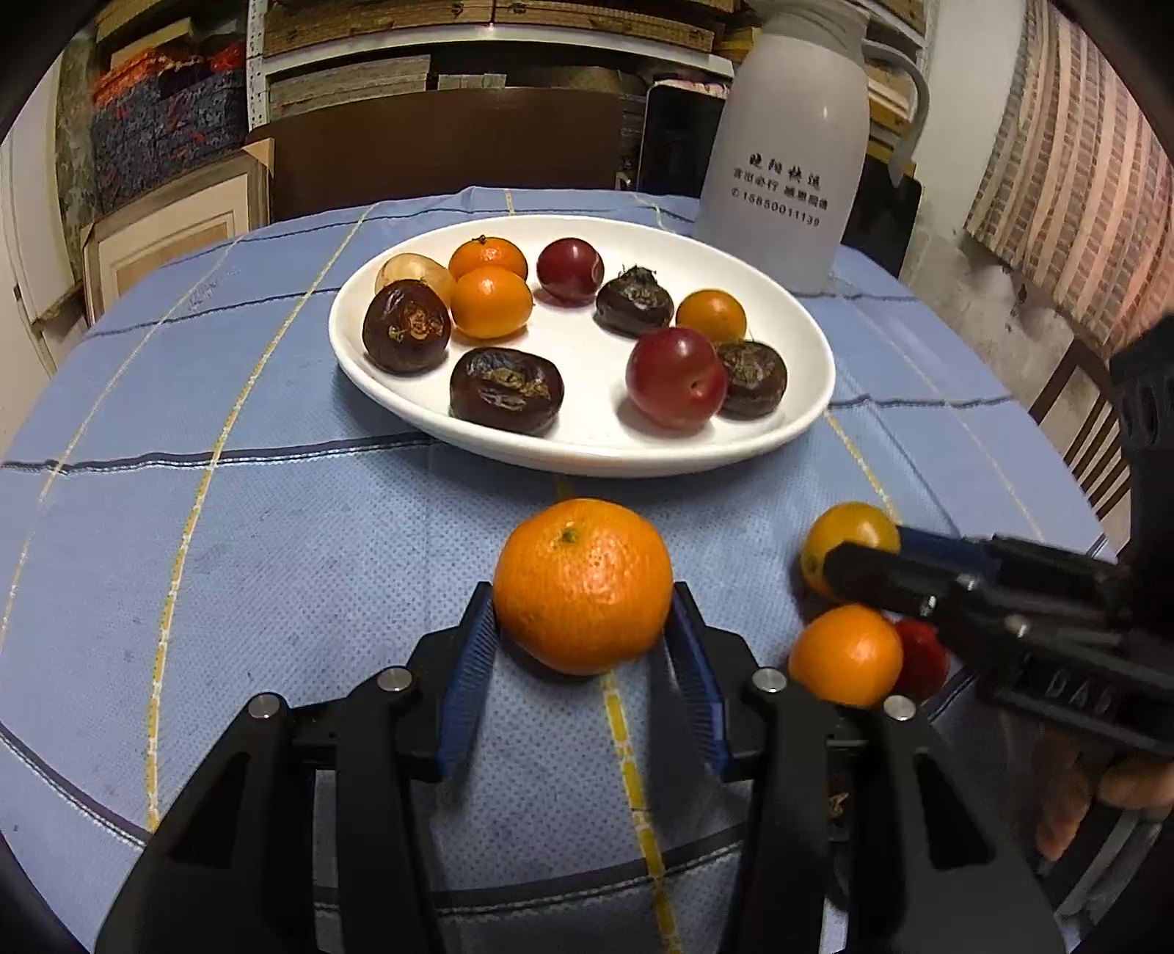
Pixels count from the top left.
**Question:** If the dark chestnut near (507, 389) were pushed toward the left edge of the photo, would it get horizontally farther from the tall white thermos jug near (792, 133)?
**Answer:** Yes

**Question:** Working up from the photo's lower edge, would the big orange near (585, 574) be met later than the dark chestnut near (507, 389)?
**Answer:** No

